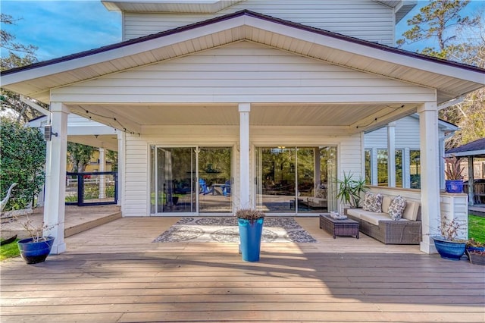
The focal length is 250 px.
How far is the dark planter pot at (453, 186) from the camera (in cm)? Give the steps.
Opposite edges: (445, 186), (463, 186)
True size ~ 31.1 cm
Apparent size = 463 - 445 = 18 px
Distance = focal length * true size / apparent size = 250 * 31.1 / 18 = 431.9 cm
